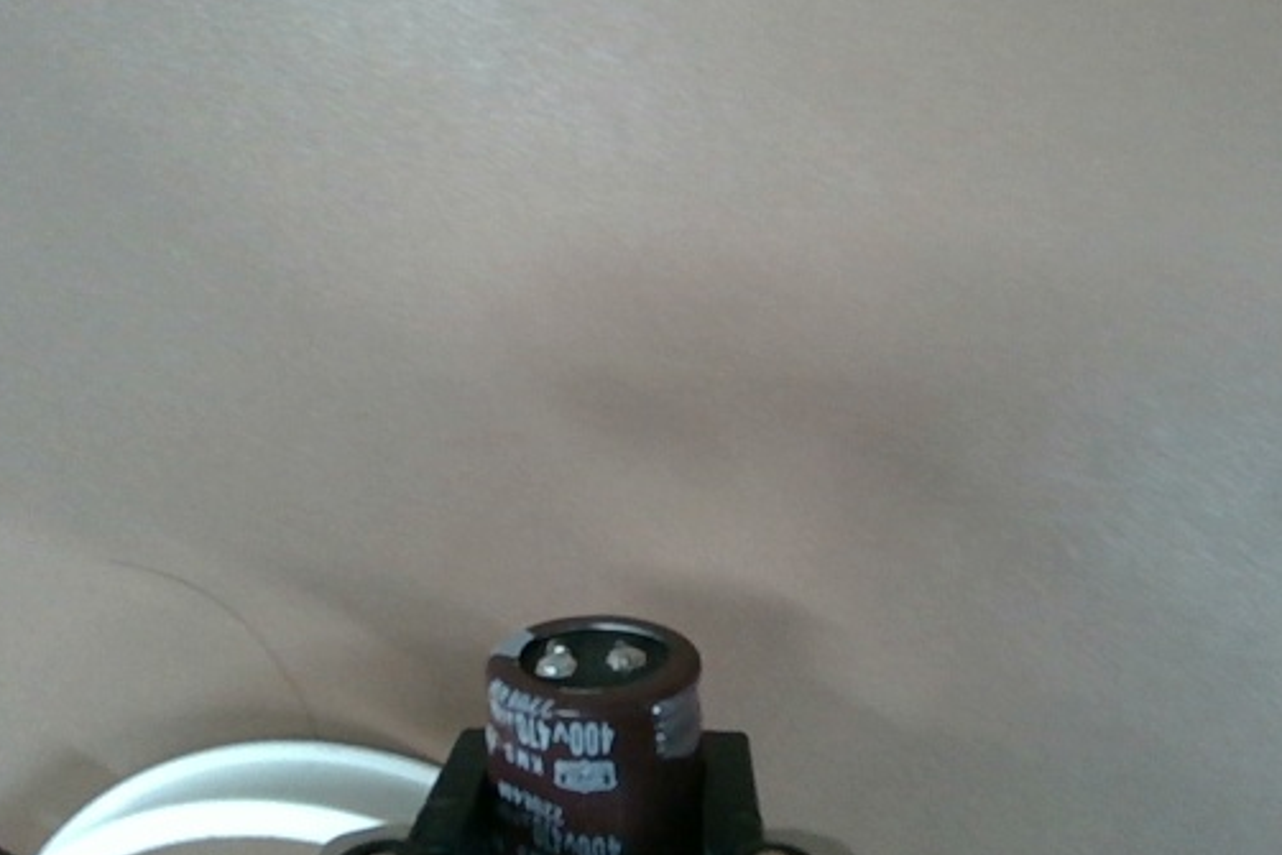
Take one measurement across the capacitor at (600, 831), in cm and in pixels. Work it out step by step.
Actual size: about 2.8 cm
Edge pixels: (495, 834), (702, 830)
Size in the image = sqrt((702 - 495)^2 + (834 - 830)^2) = 207 px
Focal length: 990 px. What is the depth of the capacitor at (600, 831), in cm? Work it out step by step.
Distance = focal length * actual size / size in the image = 990 * 2.8 / 207 = 13.4 cm
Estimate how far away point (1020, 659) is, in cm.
19.1
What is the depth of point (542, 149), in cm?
17.8
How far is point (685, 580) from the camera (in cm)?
19.3
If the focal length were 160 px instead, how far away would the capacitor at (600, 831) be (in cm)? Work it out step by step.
Distance = focal length * actual size / size in the image = 160 * 2.8 / 207 = 2.2 cm
